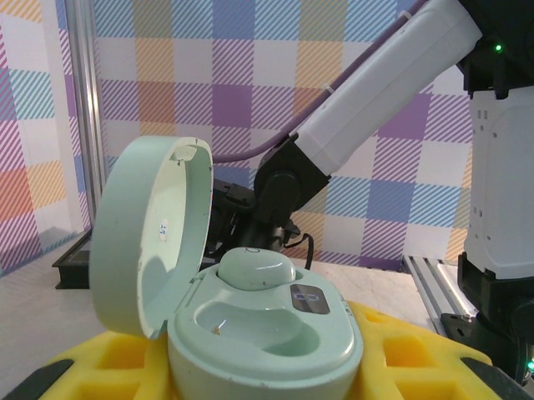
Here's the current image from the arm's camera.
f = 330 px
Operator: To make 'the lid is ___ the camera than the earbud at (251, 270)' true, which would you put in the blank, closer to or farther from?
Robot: closer to
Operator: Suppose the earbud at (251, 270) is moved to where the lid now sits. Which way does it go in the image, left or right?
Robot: left
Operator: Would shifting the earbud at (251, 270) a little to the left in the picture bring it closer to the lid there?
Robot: yes
